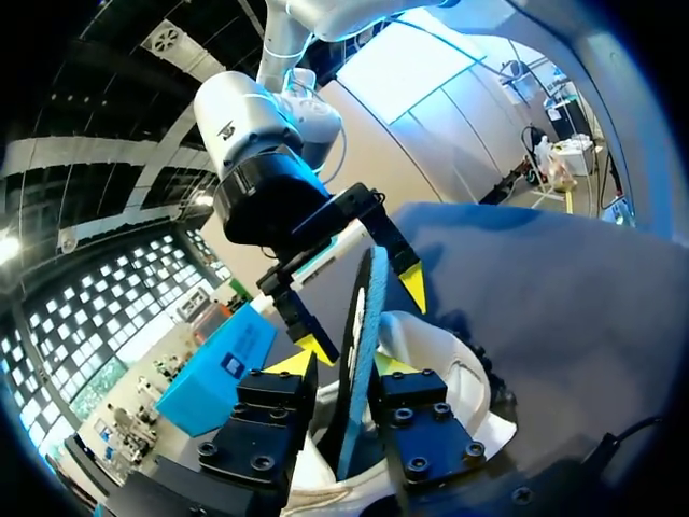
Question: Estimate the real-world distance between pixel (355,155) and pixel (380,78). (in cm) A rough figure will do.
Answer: 76 cm

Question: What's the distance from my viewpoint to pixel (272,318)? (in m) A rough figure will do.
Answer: 0.91 m

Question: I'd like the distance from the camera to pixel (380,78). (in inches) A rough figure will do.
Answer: 52 in

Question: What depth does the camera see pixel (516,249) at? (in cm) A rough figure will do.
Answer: 23 cm

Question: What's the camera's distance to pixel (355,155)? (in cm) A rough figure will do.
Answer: 189 cm

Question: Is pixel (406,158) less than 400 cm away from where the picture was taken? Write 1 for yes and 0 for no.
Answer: 1

